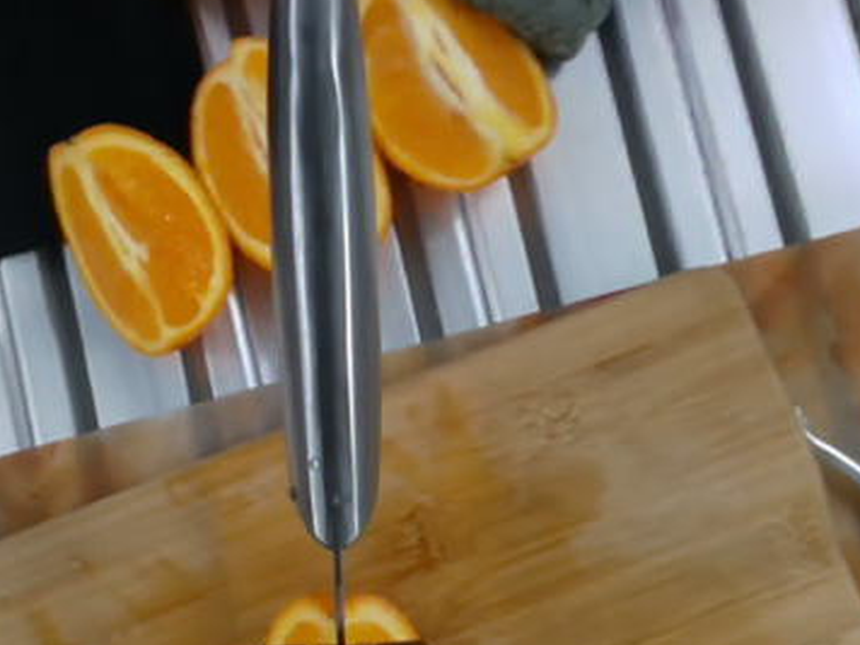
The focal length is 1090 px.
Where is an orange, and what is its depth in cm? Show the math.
Location: (141, 223)
Edges: (92, 129), (194, 335)
Apparent span = √((194 − 92)² + (335 − 129)²) = 230 px
Real span ≈ 7.2 cm
Depth = focal length × real span ÷ apparent span = 1090 × 7.2 ÷ 230 = 34.1 cm
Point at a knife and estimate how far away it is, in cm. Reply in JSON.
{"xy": [320, 105], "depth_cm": 15.7}
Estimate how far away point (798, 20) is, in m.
0.360
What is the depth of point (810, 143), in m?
0.356
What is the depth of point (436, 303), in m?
0.362
